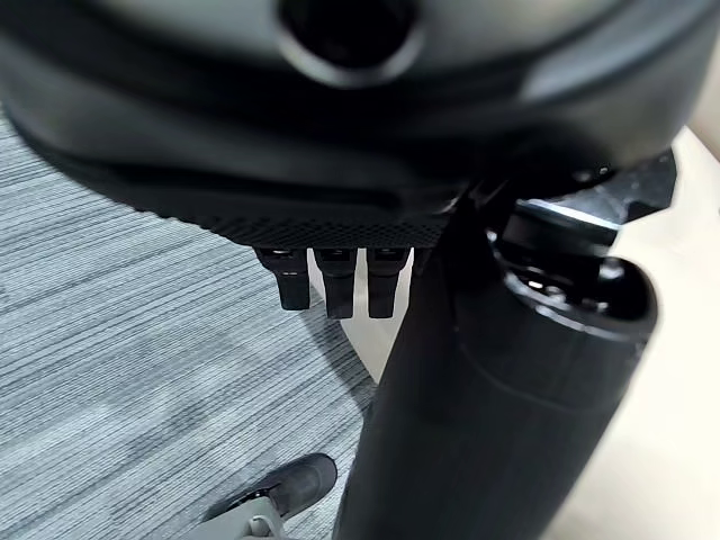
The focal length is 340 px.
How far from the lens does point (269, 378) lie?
1.884 ft

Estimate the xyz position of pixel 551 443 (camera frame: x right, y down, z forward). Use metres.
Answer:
(0.036, 0.033, 0.070)

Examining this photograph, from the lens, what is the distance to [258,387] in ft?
1.86

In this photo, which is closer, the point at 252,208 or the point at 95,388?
the point at 252,208

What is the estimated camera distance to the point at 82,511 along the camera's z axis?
46.9 centimetres

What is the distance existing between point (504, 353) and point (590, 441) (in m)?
0.03

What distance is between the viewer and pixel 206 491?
20.14 inches

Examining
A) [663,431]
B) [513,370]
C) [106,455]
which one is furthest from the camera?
[106,455]

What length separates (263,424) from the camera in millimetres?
554

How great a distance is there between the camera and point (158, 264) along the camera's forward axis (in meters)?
0.58

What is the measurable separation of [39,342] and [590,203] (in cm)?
71.3

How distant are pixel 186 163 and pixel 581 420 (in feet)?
0.28

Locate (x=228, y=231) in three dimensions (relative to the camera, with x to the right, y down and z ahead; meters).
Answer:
(-0.034, -0.012, 0.078)

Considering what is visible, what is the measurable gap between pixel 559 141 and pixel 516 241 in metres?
0.02

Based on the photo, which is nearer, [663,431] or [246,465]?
[663,431]

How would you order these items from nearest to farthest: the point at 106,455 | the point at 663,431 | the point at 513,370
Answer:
the point at 513,370
the point at 663,431
the point at 106,455

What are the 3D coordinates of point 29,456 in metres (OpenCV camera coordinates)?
(-0.487, 0.244, 0.468)

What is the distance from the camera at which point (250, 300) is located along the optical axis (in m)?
0.60

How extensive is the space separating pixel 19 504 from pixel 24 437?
0.09m

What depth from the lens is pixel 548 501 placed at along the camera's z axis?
3.13 inches

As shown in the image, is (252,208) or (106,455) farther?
(106,455)

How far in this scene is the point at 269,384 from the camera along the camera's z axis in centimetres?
57.2
